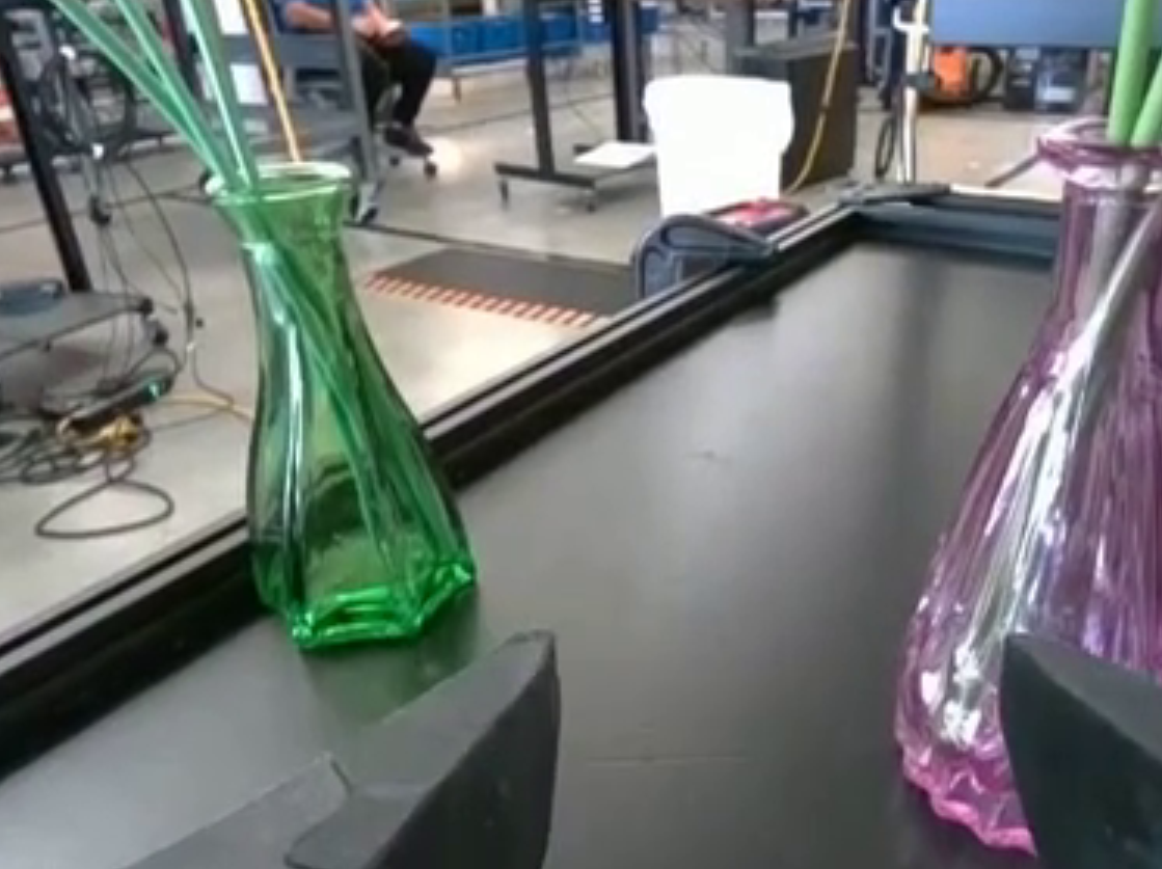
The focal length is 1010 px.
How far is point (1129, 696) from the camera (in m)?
0.09
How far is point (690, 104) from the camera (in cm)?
293.7
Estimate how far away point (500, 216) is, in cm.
389.5
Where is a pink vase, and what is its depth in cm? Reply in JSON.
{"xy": [1076, 540], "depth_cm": 19.1}
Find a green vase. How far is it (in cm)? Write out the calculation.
Pixel: (362, 565)
Edge pixels: (243, 193), (387, 641)
Apparent size = √((387 − 243)² + (641 − 193)²) = 471 px
Physical size ≈ 12.9 cm
Distance from the camera = focal length × physical size ÷ apparent size = 1010 × 12.9 ÷ 471 = 27.7 cm
